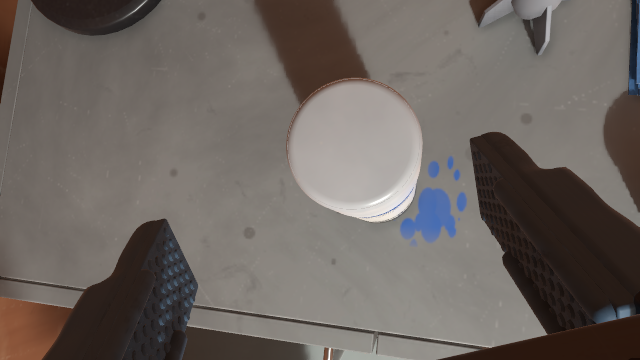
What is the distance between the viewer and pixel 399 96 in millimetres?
222

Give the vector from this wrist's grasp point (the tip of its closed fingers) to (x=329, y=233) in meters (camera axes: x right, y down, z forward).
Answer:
(0.007, 0.035, 0.266)

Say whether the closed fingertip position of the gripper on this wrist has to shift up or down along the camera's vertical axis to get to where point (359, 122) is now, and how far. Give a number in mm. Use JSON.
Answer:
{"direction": "up", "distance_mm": 38}

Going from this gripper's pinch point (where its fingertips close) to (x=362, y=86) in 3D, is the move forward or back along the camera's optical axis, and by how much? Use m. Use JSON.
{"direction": "forward", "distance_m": 0.071}

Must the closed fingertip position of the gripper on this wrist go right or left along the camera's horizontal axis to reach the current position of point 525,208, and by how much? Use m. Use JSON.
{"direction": "right", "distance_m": 0.043}

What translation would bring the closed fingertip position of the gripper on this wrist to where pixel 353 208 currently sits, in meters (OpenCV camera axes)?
(0.014, 0.001, 0.067)

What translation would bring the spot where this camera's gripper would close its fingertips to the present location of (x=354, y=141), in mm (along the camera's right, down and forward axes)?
(14, -29, 69)

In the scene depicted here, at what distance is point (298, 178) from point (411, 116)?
2.32 inches

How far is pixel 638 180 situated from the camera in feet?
1.249

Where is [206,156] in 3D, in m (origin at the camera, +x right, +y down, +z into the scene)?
(-0.105, -0.022, 0.448)

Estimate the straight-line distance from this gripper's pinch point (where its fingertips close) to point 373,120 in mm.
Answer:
82

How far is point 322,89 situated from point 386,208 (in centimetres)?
6.7

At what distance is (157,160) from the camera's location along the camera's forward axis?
456mm

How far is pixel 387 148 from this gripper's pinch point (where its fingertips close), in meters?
0.077

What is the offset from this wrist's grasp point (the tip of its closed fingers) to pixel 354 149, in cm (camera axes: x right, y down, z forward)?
(1.4, -2.5, 6.9)

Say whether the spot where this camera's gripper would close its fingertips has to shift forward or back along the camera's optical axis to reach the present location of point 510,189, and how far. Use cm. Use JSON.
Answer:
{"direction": "back", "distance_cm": 4.0}

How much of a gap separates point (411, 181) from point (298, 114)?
0.061m

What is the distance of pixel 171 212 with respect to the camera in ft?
1.468

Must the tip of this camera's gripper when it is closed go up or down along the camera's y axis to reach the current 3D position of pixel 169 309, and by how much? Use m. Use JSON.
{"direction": "down", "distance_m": 0.025}

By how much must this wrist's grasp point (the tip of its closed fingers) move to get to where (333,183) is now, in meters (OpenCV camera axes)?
(0.005, -0.010, 0.069)
